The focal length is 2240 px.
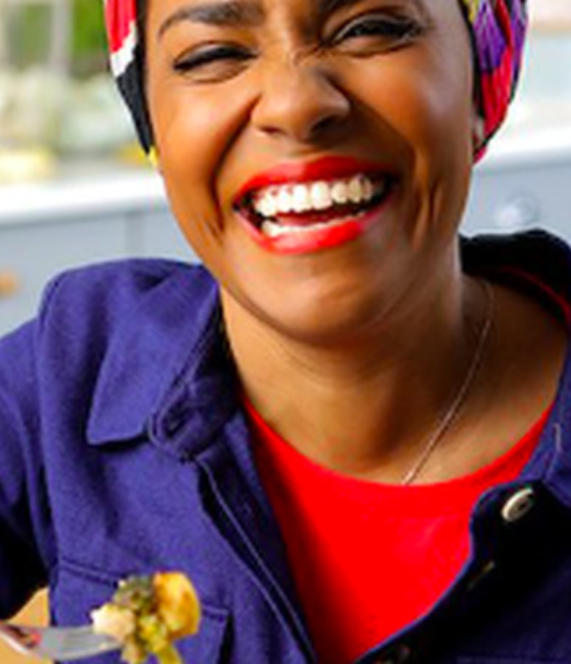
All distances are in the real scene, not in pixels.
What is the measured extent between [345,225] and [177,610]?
32 centimetres

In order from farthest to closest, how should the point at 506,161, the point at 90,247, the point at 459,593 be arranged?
1. the point at 506,161
2. the point at 90,247
3. the point at 459,593

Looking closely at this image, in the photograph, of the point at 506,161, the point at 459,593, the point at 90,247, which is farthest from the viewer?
the point at 506,161

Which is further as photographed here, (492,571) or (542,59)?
(542,59)

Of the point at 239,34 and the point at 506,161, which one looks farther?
the point at 506,161

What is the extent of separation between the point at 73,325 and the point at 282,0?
0.33 meters

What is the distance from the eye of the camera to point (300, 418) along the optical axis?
151 cm

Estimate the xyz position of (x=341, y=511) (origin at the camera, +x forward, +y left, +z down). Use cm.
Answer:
(147, -4, 12)

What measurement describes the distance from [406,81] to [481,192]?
2.78 meters

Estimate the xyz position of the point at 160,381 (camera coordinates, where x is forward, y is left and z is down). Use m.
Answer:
(1.50, 0.08, 0.03)

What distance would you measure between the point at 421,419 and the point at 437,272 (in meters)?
0.10

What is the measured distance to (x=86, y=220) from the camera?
3472mm

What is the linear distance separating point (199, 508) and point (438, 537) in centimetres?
16

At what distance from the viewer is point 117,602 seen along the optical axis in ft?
3.82

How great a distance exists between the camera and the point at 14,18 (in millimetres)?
3894

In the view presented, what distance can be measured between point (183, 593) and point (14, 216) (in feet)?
7.30

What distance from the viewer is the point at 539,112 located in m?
4.96

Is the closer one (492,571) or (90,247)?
(492,571)

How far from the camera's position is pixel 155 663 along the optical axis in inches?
55.4

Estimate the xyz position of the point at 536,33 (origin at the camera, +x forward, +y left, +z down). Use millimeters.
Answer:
(5039, -564, -671)

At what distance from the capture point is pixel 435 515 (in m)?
1.45

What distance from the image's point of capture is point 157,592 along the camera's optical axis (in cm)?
117

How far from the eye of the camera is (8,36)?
12.8 feet
